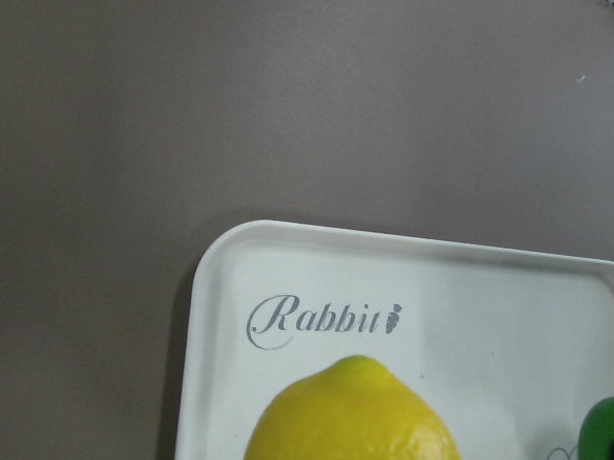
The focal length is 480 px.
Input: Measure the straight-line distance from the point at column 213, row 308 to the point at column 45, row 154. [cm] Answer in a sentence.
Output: They're about 10.1 centimetres apart.
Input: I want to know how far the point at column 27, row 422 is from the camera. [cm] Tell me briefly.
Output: Somewhere near 19.7 centimetres.
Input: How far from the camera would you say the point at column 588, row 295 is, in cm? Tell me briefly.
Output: About 32.7 centimetres from the camera.
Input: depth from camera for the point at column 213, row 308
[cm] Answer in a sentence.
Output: The depth is 22.9 centimetres.
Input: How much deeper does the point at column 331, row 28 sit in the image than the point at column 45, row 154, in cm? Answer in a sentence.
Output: I'd say 6.3 centimetres.
